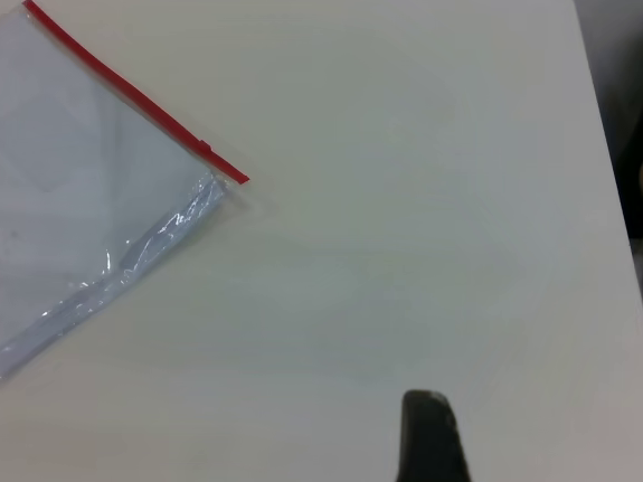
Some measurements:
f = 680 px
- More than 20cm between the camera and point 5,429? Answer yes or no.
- yes
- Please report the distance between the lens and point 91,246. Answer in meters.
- roughly 0.523m
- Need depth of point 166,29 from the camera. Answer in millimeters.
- roughly 654mm
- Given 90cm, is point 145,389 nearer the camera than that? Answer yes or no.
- yes
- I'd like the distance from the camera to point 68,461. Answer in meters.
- roughly 0.443m
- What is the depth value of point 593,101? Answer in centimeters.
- roughly 64.7cm
